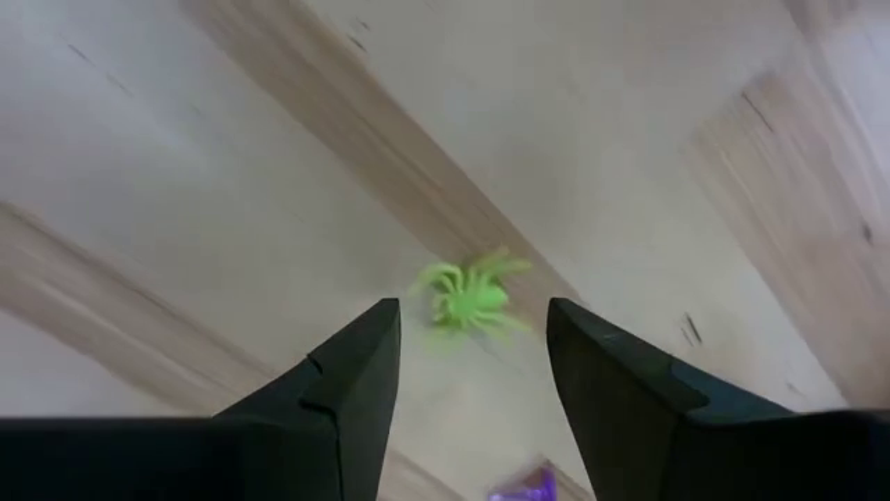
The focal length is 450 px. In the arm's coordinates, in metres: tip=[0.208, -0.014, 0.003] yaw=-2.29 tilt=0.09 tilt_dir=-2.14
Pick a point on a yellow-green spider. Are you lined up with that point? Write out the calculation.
Yellow-green spider: at (470, 298)
Spot straight below the gripper: (477, 298)
Offset right in the picture: about -0.001 m
Offset up in the picture: about 0.000 m
Picture right, in the arm's axes = (cos(yaw), sin(yaw)) = (cos(-2.29), sin(-2.29)) = (-0.659, -0.752)
Picture up, in the arm's axes = (-sin(yaw), cos(yaw)) = (0.752, -0.659)
Move = offset right * picture right + offset up * picture up = -0.001 * (-0.659, -0.752) + 0.000 * (0.752, -0.659) = (0.001, 0.001) m
Target = tip + move = (0.208, -0.014) + (0.001, 0.001) = (0.209, -0.013) m
Length of the move = sqrt(0.001^2 + 0.001^2) = 0.001 m
Lined up (within 0.02 m)? 0.001 < 0.02, so yes
